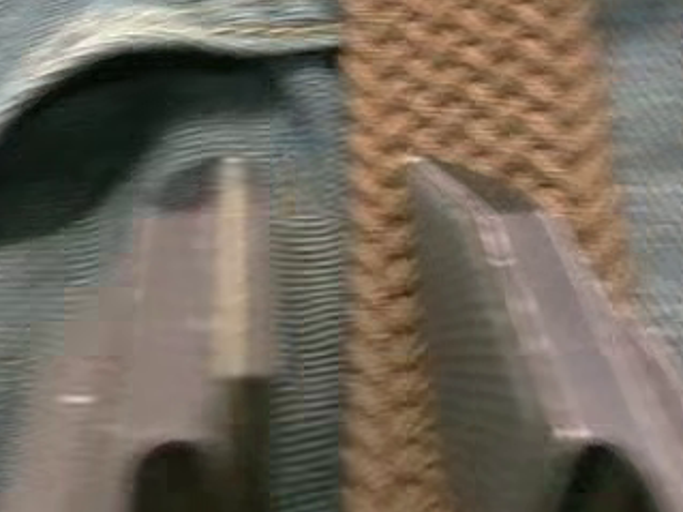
The z-distance from the camera to the spot at (476,148) is 11.0 cm.
The belt at (461,101) sits 11.2 cm from the camera.
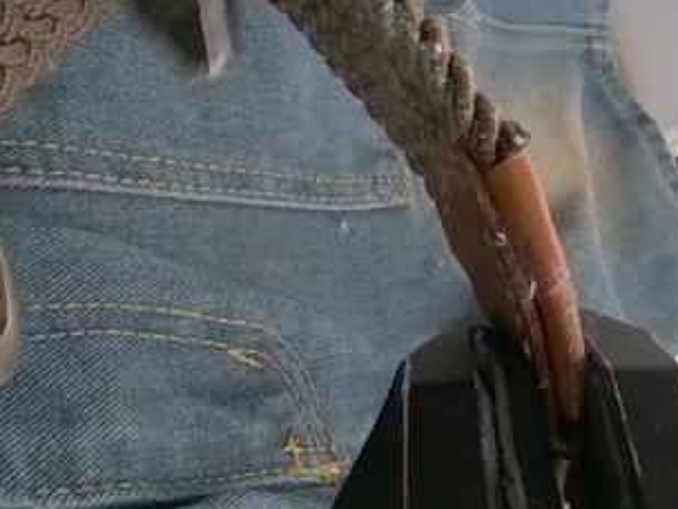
The z-distance from the camera to the spot at (527,436) is 6.9 cm.
The spot at (112,210) sits 21.3 cm from the camera.
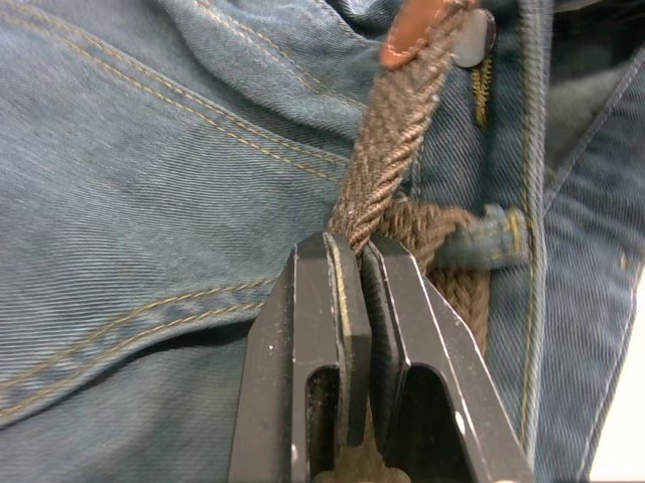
The z-distance from the camera to the braided belt at (398,130) is 8.7 cm.
The spot at (83,223) sits 12.4 cm from the camera.
